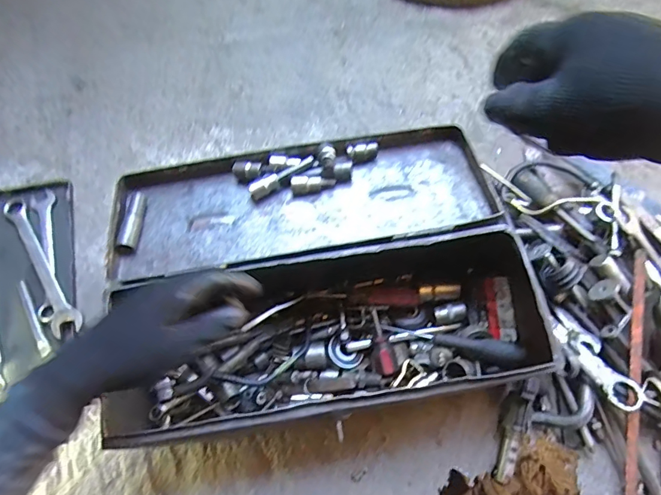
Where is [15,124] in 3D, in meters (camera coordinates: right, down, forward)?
(-0.525, -0.206, 0.717)

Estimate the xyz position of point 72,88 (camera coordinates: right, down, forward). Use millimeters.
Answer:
(-448, -277, 747)

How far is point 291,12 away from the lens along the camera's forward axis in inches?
30.80

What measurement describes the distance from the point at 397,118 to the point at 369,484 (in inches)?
20.94

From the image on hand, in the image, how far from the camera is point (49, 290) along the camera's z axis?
0.582 m

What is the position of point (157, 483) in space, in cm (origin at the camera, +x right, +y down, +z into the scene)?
(-20.8, 28.5, 51.8)

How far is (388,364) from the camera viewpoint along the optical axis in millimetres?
515

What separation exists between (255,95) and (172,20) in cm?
22.5

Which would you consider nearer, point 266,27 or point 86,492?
point 86,492

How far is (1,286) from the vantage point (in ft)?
2.010

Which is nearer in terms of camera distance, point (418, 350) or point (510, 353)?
point (510, 353)

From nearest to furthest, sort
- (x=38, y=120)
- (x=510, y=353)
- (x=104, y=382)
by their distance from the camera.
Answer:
(x=104, y=382)
(x=510, y=353)
(x=38, y=120)

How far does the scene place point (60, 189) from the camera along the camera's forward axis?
665 mm

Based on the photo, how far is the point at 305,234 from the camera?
0.507 m

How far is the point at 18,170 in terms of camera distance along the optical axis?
676 mm

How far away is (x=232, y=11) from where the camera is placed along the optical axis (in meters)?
0.784

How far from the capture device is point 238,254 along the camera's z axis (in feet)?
1.626

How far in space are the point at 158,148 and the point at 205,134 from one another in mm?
77

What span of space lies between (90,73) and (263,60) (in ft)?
1.002

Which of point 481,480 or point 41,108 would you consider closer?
point 481,480

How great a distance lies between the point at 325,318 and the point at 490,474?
0.270m

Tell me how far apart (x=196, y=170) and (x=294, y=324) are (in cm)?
23.5

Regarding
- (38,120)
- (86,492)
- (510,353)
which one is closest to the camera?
(510,353)
